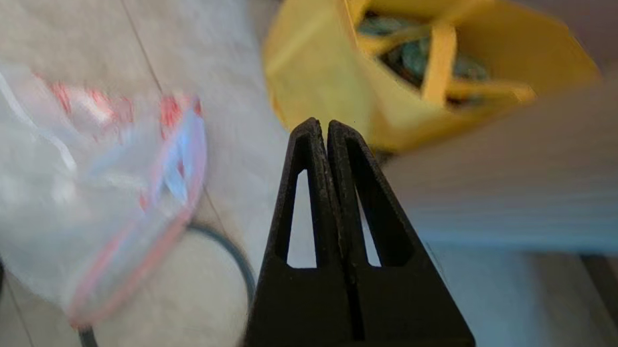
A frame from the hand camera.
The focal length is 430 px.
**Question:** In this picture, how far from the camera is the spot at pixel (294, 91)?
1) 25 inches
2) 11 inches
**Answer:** 1) 25 inches

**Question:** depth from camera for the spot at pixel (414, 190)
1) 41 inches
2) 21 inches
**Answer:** 2) 21 inches

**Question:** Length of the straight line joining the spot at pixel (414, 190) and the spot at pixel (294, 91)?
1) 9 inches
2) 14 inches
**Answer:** 1) 9 inches

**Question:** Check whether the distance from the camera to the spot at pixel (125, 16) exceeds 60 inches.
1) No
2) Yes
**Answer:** 1) No

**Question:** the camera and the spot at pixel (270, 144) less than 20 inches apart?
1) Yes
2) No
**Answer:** 2) No

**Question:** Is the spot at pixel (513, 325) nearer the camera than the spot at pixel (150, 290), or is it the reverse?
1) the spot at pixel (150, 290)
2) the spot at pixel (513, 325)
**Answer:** 1) the spot at pixel (150, 290)

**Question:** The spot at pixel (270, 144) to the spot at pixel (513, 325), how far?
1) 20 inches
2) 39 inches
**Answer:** 1) 20 inches

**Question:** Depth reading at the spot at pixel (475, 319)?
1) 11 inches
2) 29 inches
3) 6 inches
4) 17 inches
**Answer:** 2) 29 inches

